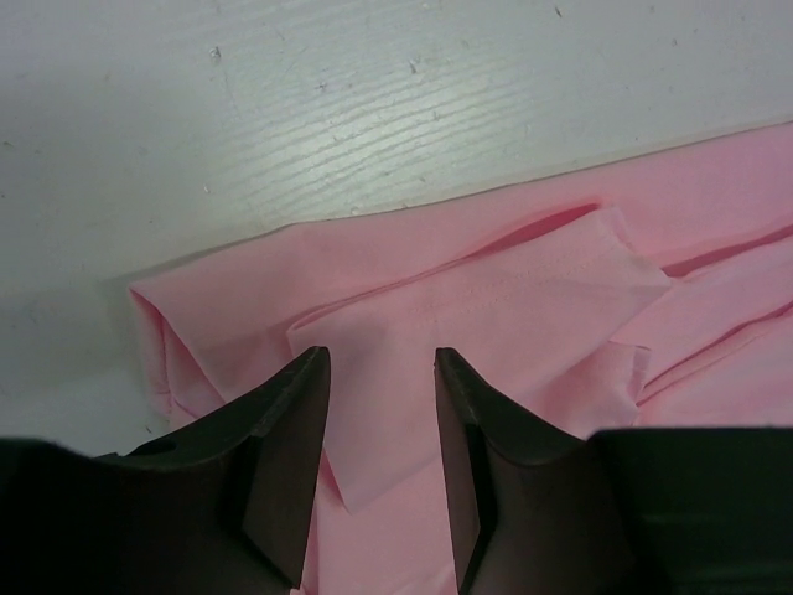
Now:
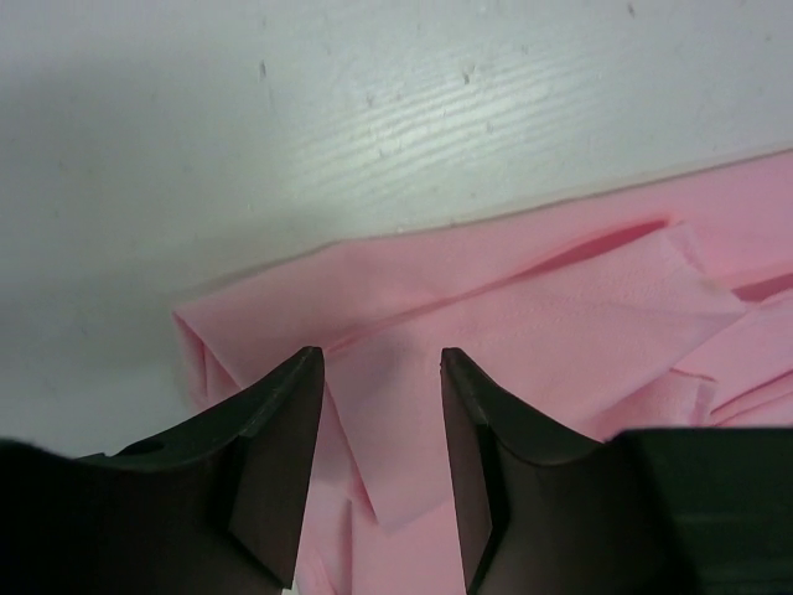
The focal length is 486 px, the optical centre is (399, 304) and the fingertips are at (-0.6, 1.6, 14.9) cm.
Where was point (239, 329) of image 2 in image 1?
[201, 304]
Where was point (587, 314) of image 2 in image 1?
[533, 290]
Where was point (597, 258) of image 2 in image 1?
[540, 238]
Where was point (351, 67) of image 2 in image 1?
[304, 55]
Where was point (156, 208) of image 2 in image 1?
[112, 188]
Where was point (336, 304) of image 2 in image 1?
[296, 282]
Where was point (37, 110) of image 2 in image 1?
out of view
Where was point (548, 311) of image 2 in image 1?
[496, 289]
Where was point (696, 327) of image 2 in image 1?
[630, 301]
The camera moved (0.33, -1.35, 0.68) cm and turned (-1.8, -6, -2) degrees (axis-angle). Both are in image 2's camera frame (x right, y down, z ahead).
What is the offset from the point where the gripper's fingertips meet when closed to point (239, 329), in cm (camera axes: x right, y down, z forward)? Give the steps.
Match in image 1: (201, 304)
Lens distortion: small
Without the rotation = (201, 304) rotated by (1.8, 6, 2) degrees = (258, 283)
Shift in y = 283 - 329 = -46 px
Pixels from centre = 283 - 304 = -21 px
Depth = (focal length * move down - pixels from centre * move ahead) / shift = (486 * (-1.35) - (-21) * 0.68) / (-46) = (-656.1 - (-14.28)) / (-46) = -641.82 / (-46) = 14.0 cm
Right of the camera = (x - centre x) * depth / focal length = (239 - 399) * 14.0 / 486 = -4.6 cm
Down from the camera = (y - centre y) * depth / focal length = (329 - 304) * 14.0 / 486 = 0.7 cm
Offset = (right, down, depth) - fingertips = (-4.6, 0.7, 14.0) - (-0.6, 1.6, 14.9) = (-4.0, -0.9, -0.9) cm
Is that point where the fingertips would close? maybe
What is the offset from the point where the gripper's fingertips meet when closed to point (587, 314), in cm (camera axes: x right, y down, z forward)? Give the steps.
Match in image 1: (533, 290)
Lens distortion: small
Without the rotation = (533, 290) rotated by (1.8, 6, 2) degrees = (591, 280)
Shift in y = 280 - 314 = -34 px
Pixels from centre = 280 - 304 = -24 px
Depth = (focal length * move down - pixels from centre * move ahead) / shift = (486 * (-1.35) - (-24) * 0.68) / (-34) = (-656.1 - (-16.32)) / (-34) = -639.78 / (-34) = 18.8 cm
Right of the camera = (x - centre x) * depth / focal length = (587 - 399) * 18.8 / 486 = 7.3 cm
Down from the camera = (y - centre y) * depth / focal length = (314 - 304) * 18.8 / 486 = 0.4 cm
Offset = (right, down, depth) - fingertips = (7.3, 0.4, 18.8) - (-0.6, 1.6, 14.9) = (7.9, -1.2, 3.9) cm
Is that point where the fingertips would close? no
